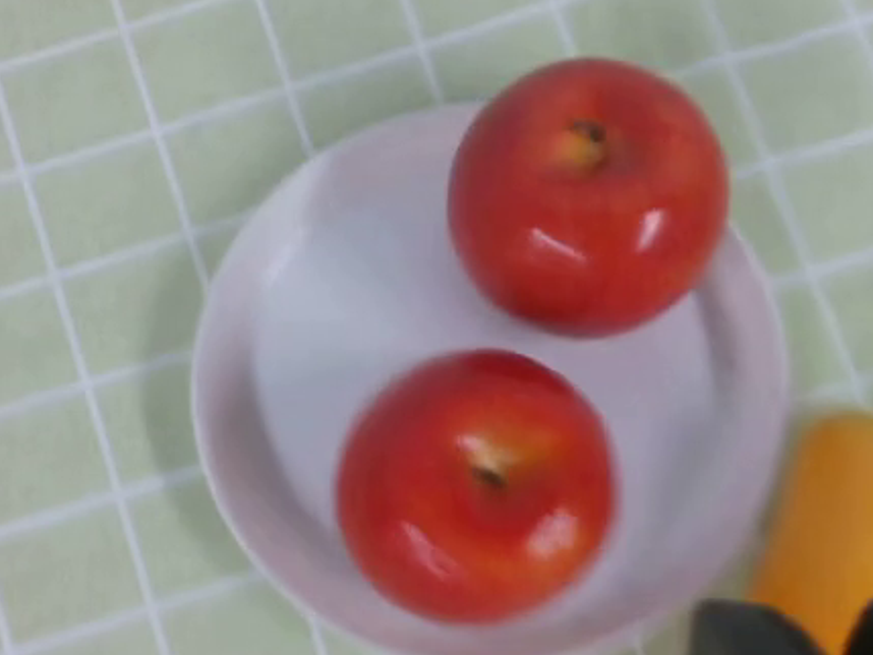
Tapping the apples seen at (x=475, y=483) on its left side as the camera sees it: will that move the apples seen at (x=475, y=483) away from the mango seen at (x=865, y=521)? no
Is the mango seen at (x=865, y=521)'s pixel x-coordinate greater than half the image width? yes
